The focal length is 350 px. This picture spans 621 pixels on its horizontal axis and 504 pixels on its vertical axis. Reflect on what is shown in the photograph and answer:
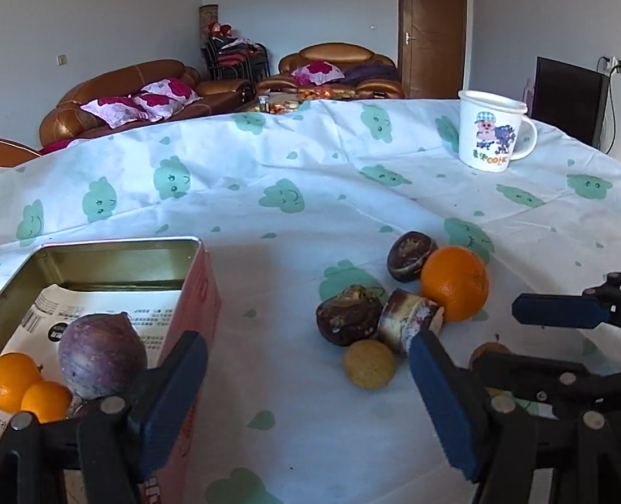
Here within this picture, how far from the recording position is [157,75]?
2772mm

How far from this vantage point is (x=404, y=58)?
12.126 ft

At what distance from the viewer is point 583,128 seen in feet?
3.863

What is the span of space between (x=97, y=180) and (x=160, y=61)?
3410mm

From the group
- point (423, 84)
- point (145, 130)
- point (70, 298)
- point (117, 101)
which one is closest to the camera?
point (70, 298)

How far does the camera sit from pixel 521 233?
0.929ft

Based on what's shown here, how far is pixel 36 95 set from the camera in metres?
1.752

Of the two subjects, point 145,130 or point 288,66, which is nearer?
point 145,130

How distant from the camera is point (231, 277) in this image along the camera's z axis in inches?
9.64

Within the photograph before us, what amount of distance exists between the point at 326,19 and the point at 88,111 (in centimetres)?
307.9

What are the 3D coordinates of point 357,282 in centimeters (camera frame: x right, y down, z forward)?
(3.3, 2.1, 23.8)

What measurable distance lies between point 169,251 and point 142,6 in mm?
3899

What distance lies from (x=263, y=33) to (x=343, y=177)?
4.430 meters

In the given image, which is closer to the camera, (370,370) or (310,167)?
(370,370)

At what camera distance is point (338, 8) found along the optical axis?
345.6 cm

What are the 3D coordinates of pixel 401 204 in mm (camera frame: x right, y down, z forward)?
(85, -44, 310)

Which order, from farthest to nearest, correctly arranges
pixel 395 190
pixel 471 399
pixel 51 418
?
pixel 395 190 → pixel 51 418 → pixel 471 399

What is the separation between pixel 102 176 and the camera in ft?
1.146

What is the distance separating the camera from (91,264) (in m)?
0.219

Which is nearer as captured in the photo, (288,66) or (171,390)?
(171,390)

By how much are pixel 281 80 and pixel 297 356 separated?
3563 millimetres

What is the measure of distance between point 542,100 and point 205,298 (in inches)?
87.29

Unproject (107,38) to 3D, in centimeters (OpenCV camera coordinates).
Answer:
(-188.0, -197.6, 228.9)
